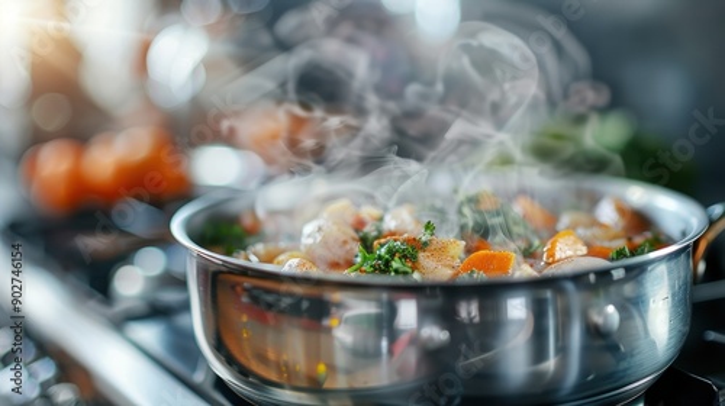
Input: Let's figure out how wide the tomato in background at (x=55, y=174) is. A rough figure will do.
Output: Side to side, the width of the tomato in background at (x=55, y=174) is about 6 centimeters.
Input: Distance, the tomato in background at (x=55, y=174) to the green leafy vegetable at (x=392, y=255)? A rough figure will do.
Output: distance from the tomato in background at (x=55, y=174) to the green leafy vegetable at (x=392, y=255) is roughly 46 centimeters
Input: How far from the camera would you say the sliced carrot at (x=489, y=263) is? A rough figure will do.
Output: The camera sees the sliced carrot at (x=489, y=263) at a depth of 52 centimeters.
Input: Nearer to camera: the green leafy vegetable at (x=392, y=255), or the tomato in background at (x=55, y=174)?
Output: In the comparison between the green leafy vegetable at (x=392, y=255) and the tomato in background at (x=55, y=174), the closer to the camera is the green leafy vegetable.
